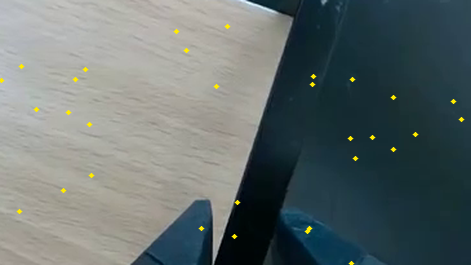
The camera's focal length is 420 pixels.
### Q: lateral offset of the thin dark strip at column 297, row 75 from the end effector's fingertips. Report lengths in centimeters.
Close to 0.8 centimetres right.

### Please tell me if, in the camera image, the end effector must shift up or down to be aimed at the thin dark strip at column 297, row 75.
Direction: up.

